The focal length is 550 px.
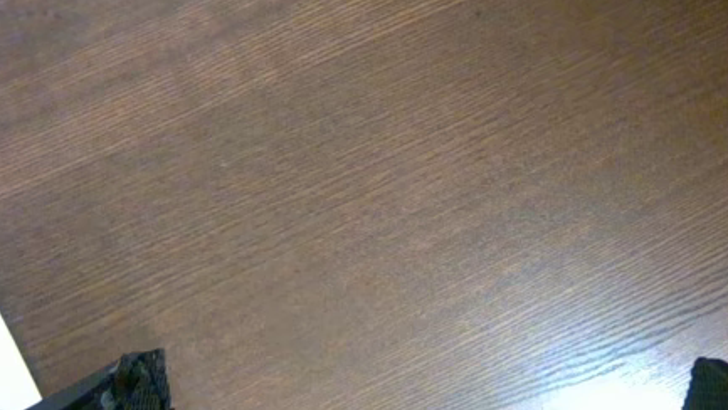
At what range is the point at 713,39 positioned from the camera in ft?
1.205

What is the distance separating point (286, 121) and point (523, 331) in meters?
0.210

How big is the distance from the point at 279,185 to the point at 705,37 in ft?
1.052

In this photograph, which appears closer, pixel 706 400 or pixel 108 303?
pixel 706 400

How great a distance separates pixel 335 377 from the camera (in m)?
0.357

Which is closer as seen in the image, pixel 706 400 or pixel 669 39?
pixel 706 400

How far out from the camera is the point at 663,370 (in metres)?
0.362

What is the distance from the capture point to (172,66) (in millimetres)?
359

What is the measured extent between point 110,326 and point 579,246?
12.03 inches

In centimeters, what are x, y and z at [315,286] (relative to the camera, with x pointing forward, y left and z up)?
(35.8, 3.0, -5.2)

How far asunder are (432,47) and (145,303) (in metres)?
0.246

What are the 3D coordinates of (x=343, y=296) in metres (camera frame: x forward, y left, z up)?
(0.358, 0.012, -0.059)

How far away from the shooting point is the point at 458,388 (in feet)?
1.176

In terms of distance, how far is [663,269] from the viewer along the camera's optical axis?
36.3 cm

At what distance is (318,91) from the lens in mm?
360

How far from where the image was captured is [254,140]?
0.359 meters

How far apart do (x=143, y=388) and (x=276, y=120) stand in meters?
0.280

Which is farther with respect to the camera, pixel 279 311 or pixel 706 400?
pixel 279 311

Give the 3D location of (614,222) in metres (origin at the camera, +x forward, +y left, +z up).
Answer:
(0.363, -0.174, -0.012)

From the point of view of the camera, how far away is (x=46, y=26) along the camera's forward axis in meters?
0.358

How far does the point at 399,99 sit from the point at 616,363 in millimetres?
233
